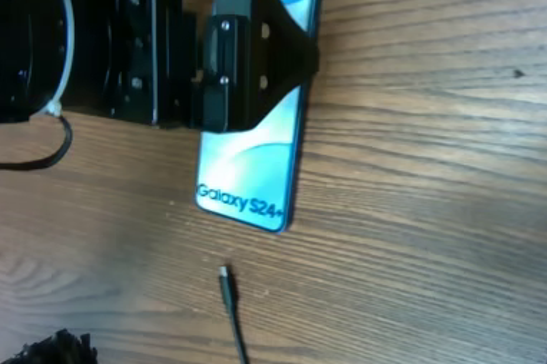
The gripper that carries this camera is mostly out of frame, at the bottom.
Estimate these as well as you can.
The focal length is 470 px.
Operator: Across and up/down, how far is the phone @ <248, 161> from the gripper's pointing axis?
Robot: left by 4.8 centimeters and down by 3.4 centimeters
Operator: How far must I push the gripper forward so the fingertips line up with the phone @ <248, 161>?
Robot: 20.1 centimeters
